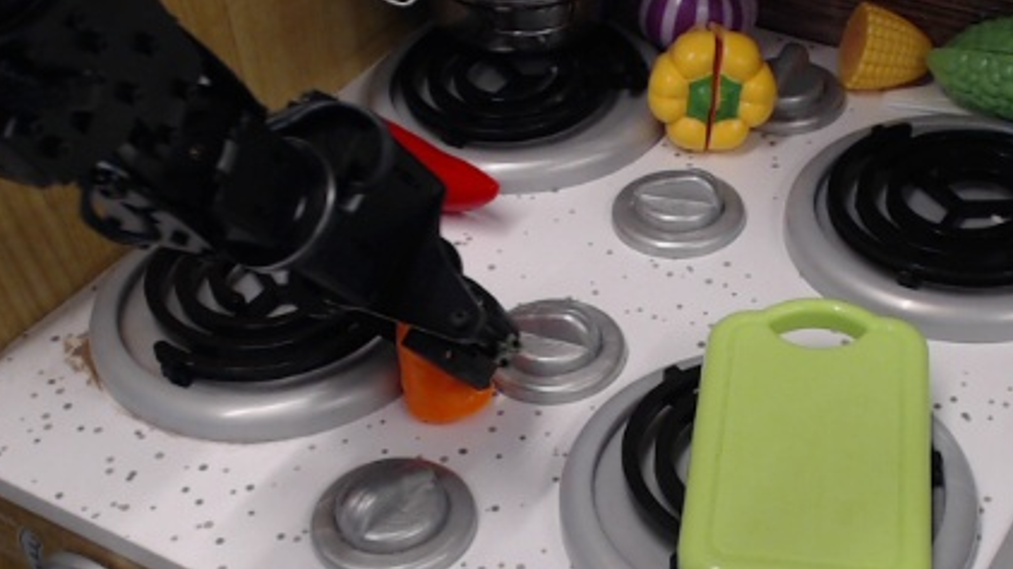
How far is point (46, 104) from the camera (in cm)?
29.5
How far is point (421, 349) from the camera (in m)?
0.450
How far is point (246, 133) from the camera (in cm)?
38.0
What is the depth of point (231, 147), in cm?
37.6
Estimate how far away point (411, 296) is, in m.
0.438
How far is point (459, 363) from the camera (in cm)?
46.0
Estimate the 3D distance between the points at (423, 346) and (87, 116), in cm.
15.2
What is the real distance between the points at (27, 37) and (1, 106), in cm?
1.5
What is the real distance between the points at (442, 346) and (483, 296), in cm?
2.1
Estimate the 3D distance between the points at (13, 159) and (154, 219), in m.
0.071
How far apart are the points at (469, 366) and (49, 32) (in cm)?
19.6
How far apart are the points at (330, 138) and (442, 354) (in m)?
0.075
